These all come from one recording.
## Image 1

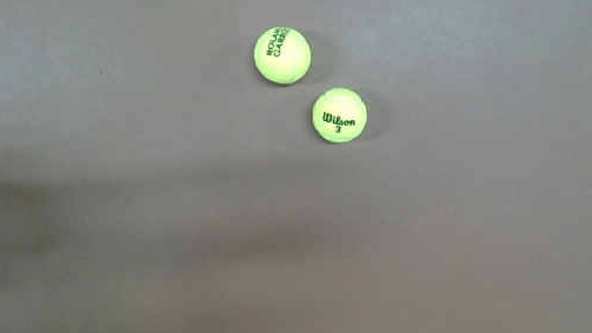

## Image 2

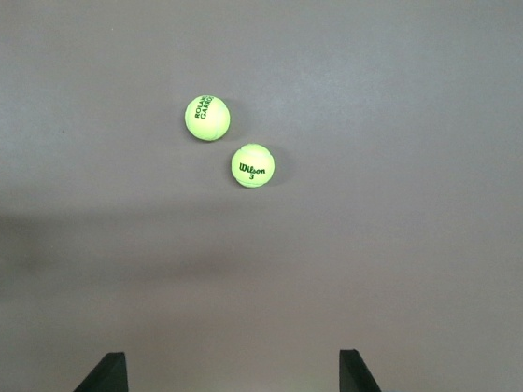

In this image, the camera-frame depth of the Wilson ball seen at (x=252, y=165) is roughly 54.6 cm.
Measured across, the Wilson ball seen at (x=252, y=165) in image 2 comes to 6.7 cm.
